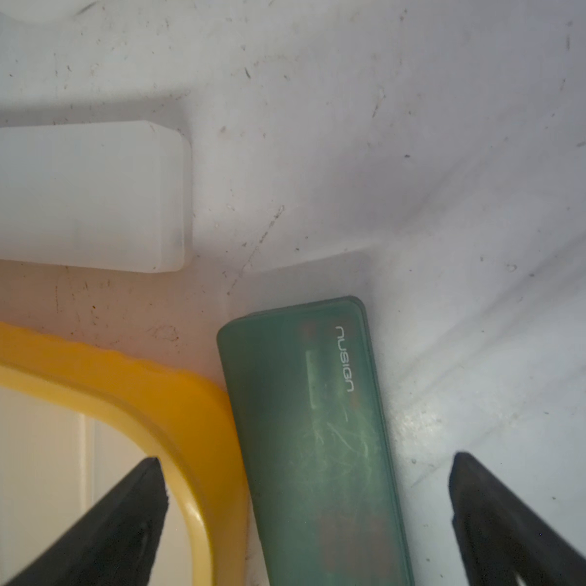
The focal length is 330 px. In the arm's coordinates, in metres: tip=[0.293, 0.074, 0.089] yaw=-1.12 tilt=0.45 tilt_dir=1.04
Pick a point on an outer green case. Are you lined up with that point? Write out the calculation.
Outer green case: at (296, 355)
Going straight down, the gripper lands at: (333, 400)
Error right in the picture ≈ -0.017 m
Error up in the picture ≈ 0.017 m
Picture right, in the arm's axes = (cos(yaw), sin(yaw)) = (cos(-1.12), sin(-1.12)) = (0.436, -0.900)
Picture up, in the arm's axes = (-sin(yaw), cos(yaw)) = (0.900, 0.436)
Move = error right * picture right + error up * picture up = -0.017 * (0.436, -0.900) + 0.017 * (0.900, 0.436) = (0.008, 0.023) m
Target = tip + move = (0.293, 0.074) + (0.008, 0.023) = (0.301, 0.097) m
Distance to move = sqrt(0.008^2 + 0.023^2) = 0.024 m
Lined up (within 0.02 m)? 0.024 >= 0.02, so no
